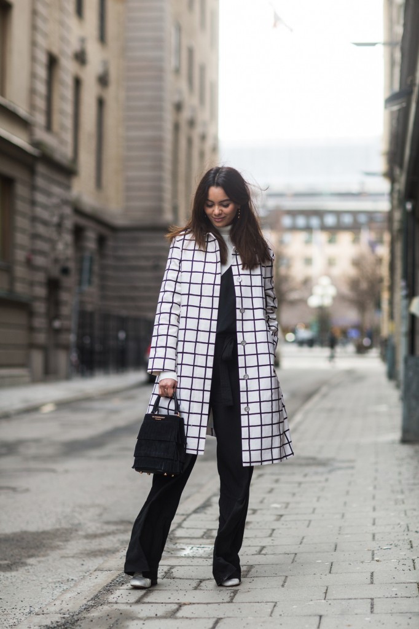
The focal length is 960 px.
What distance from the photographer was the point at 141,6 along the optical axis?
37.5 meters

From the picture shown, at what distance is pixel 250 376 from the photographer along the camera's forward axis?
438cm

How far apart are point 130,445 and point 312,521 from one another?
18.2ft

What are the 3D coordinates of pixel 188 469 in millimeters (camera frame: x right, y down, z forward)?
(-96, 702, 4355)

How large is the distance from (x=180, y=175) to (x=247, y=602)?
39.7 meters

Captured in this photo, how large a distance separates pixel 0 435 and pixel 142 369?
825 inches

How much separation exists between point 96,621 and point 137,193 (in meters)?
34.3

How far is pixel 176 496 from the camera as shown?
4.39 m

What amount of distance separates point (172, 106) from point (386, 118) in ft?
36.0

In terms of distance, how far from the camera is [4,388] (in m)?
21.6

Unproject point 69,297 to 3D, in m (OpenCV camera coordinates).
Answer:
(-3.96, -0.48, 27.12)

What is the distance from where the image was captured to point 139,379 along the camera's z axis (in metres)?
26.7

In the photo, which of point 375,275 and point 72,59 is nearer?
point 72,59

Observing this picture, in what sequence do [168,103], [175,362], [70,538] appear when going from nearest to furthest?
[175,362] → [70,538] → [168,103]

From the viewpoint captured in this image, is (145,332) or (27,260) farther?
(145,332)

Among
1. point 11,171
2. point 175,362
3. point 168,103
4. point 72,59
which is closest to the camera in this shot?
point 175,362

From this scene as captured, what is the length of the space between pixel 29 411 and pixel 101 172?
66.0 feet

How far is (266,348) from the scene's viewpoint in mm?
4430

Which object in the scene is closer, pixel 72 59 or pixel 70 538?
pixel 70 538

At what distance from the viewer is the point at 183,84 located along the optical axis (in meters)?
42.3

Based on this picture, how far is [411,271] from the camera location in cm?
1498

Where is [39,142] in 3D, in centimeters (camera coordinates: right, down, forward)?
(-425, -430, 2398)

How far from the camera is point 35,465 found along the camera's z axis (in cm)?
966
